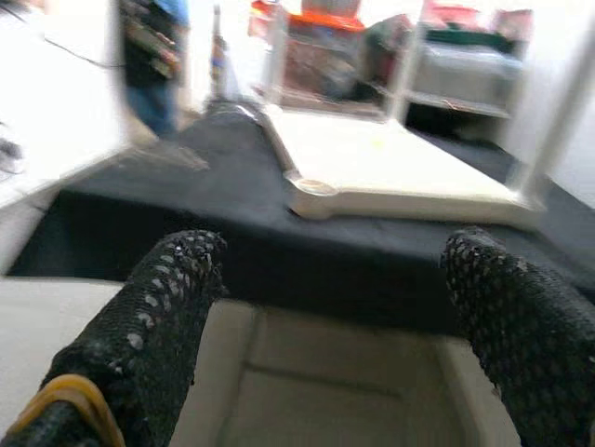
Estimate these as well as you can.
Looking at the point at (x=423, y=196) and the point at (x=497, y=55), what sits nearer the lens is the point at (x=423, y=196).
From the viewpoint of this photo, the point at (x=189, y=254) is 8.4 cm away.
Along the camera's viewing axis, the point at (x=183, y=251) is 8.3 cm out.
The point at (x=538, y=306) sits 6.7 cm from the camera.
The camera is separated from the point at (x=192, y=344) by 7.6 cm.
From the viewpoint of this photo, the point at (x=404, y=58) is 88.9 cm away.
